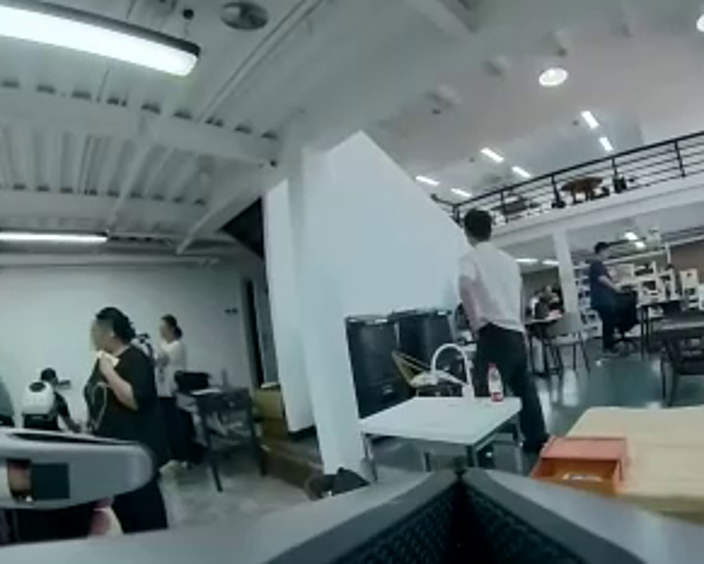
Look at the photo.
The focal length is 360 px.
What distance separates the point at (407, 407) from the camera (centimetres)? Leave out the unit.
187.8
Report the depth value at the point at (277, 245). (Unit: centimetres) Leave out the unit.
344.3
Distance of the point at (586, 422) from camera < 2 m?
Yes
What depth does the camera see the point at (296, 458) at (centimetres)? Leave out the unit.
287.9
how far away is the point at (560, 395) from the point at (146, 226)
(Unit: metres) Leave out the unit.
5.288
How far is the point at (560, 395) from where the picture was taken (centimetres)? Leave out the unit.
296.5
